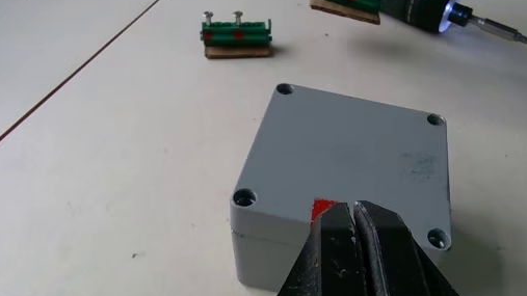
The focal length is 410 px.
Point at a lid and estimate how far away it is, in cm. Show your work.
Location: (353, 154)
Edge pixels: (247, 155), (448, 196)
Size in the image = √((448 − 247)² + (196 − 155)²) = 205 px
True size ≈ 7.7 cm
Distance = focal length × true size ÷ size in the image = 410 × 7.7 ÷ 205 = 15.4 cm
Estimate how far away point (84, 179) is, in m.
0.206
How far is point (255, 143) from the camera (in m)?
0.158
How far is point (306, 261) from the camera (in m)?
0.073
